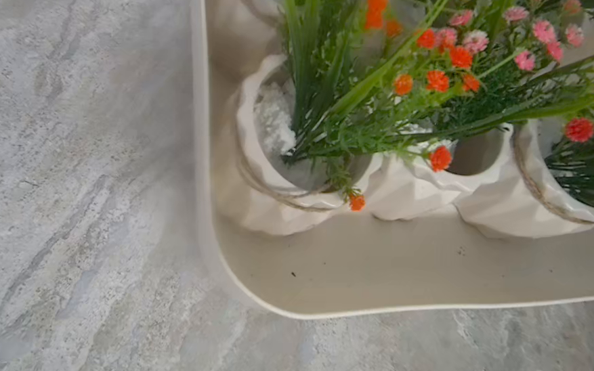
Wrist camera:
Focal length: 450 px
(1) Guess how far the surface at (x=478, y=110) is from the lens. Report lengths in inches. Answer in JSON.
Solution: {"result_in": 10.2}
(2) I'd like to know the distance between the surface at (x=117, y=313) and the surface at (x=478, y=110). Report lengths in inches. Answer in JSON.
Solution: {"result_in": 8.9}
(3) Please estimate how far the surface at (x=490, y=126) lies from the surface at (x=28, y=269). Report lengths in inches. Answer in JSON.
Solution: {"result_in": 10.8}
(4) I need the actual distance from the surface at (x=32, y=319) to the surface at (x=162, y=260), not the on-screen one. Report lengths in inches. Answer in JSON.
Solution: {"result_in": 3.0}
